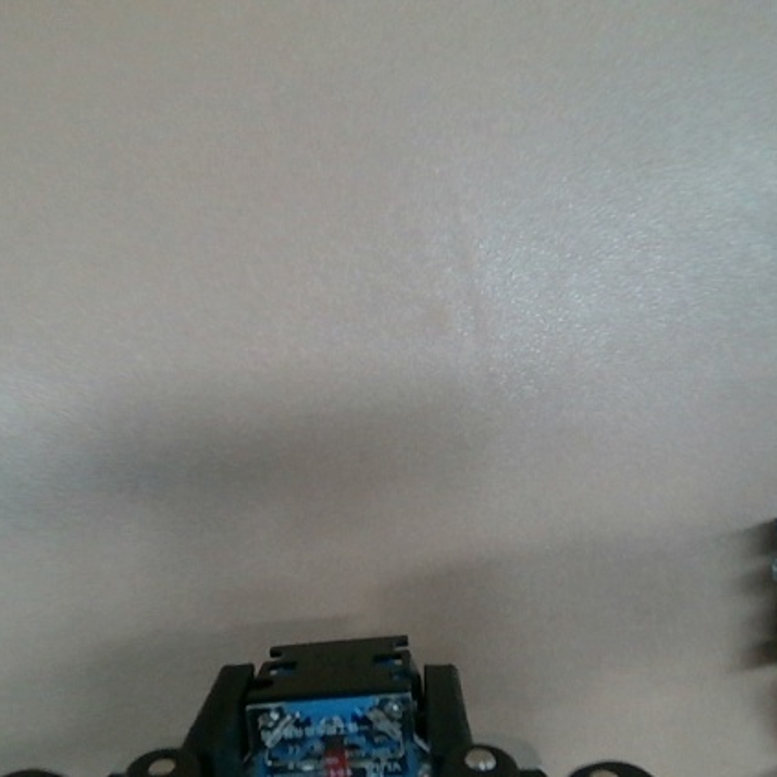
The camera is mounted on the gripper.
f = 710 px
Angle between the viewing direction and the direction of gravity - 3 deg
